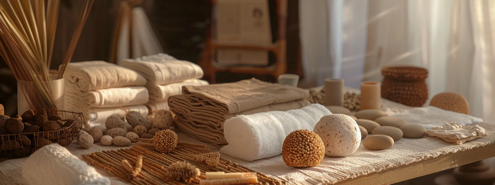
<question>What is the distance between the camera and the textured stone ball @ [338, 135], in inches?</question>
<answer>around 50.1in</answer>
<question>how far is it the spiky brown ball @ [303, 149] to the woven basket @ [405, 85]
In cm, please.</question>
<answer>around 70.8cm</answer>
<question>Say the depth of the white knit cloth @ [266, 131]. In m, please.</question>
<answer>around 1.288m</answer>
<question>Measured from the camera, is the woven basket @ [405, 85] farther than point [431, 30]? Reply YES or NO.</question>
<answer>NO</answer>
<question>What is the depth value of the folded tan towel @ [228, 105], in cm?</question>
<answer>around 135.2cm</answer>
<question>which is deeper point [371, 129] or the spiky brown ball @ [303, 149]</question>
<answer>point [371, 129]</answer>
